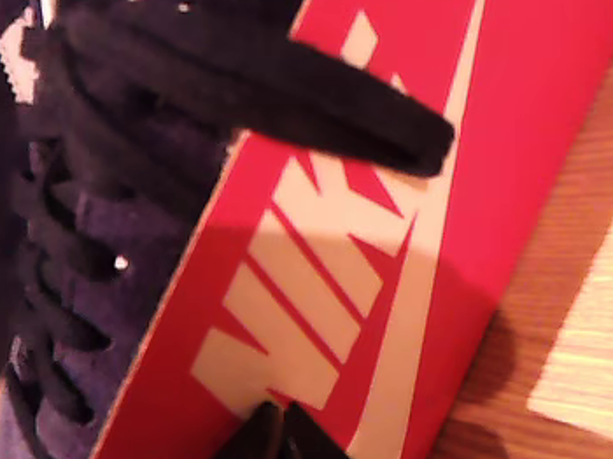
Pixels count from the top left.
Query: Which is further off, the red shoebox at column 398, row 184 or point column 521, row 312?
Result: point column 521, row 312
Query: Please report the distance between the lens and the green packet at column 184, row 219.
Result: I don't see a green packet.
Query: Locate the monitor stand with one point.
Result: This photo doesn't show any monitor stand.
